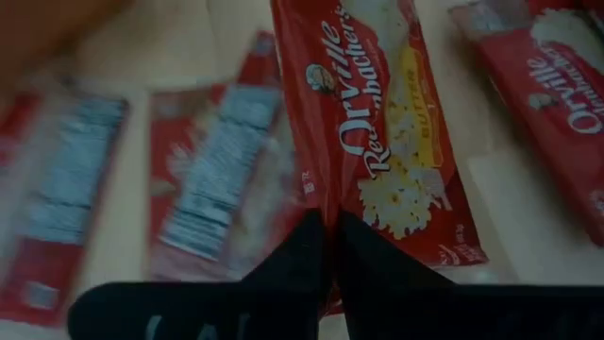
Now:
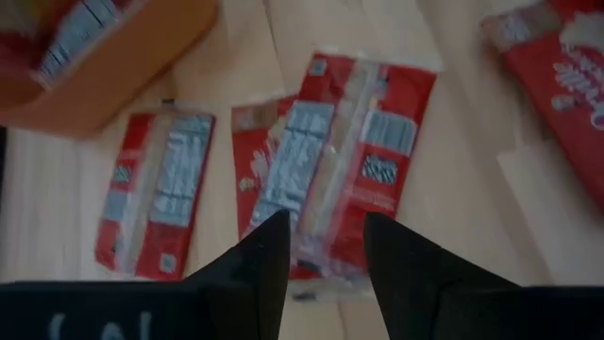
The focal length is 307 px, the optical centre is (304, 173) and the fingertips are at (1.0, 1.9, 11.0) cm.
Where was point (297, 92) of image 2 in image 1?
[235, 77]
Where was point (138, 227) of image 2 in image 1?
[4, 244]
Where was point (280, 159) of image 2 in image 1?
[207, 155]
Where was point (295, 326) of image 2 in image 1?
out of view
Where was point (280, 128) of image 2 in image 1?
[210, 118]
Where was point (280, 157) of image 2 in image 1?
[207, 152]
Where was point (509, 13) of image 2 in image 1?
[479, 1]
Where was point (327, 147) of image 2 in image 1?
[268, 141]
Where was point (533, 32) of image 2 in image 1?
[505, 23]
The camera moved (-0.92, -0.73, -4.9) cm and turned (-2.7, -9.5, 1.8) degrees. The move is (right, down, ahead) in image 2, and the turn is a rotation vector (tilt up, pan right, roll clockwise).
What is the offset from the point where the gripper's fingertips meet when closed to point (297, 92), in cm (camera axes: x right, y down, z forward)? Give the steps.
Match in image 1: (235, 77)
Lens distortion: small
Corrected for the turn = (235, 77) rotated by (2.7, 9.5, -1.8) degrees = (283, 65)
Disparity in y = 65 - 92 = -27 px
Pixels from centre = 65 - 173 = -108 px
Depth = (focal length × move down - pixels from centre × move ahead) / disparity = (307 × (-0.73) - (-108) × (-4.9)) / (-27) = (-224.11 - 529.2) / (-27) = -753.31 / (-27) = 27.9 cm
Right of the camera = (x - centre x) × depth / focal length = (297 - 304) × 27.9 / 307 = -0.6 cm
Down from the camera = (y - centre y) × depth / focal length = (92 - 173) × 27.9 / 307 = -7.4 cm
From the fingertips = (right, down, depth) - fingertips = (-0.6, -7.4, 27.9) - (1.0, 1.9, 11.0) = (-1.6, -9.3, 16.9) cm
Is that point where the fingertips would close? no
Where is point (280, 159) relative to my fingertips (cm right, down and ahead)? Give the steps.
Match in image 1: (207, 155)
Lens distortion: small
Corrected for the turn = (207, 155) rotated by (2.7, 9.5, -1.8) degrees = (260, 144)
Disparity in x = 260 - 280 = -20 px
Pixels from centre = 260 - 304 = -44 px
Depth = (focal length × move right - pixels from centre × move ahead) / disparity = (307 × (-0.92) - (-44) × (-4.9)) / (-20) = (-282.44 - 215.6) / (-20) = -498.04 / (-20) = 24.9 cm
Right of the camera = (x - centre x) × depth / focal length = (280 - 304) × 24.9 / 307 = -1.9 cm
Down from the camera = (y - centre y) × depth / focal length = (159 - 173) × 24.9 / 307 = -1.1 cm
From the fingertips = (right, down, depth) - fingertips = (-1.9, -1.1, 24.9) - (1.0, 1.9, 11.0) = (-2.9, -3.0, 13.9) cm
Is that point where the fingertips would close? no
